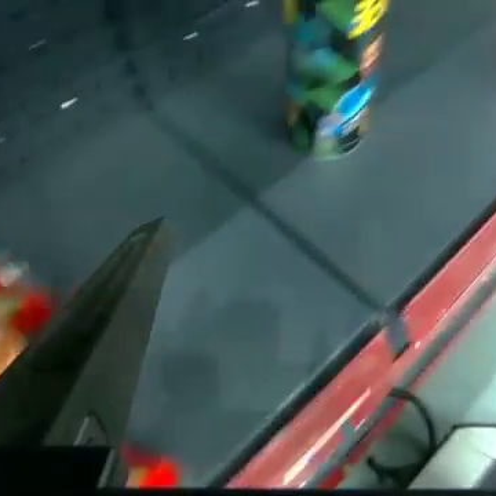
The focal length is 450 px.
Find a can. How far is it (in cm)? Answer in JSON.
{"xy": [335, 26], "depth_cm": 28.6}
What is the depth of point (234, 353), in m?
0.300
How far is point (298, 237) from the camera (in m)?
0.346
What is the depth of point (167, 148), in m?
0.390
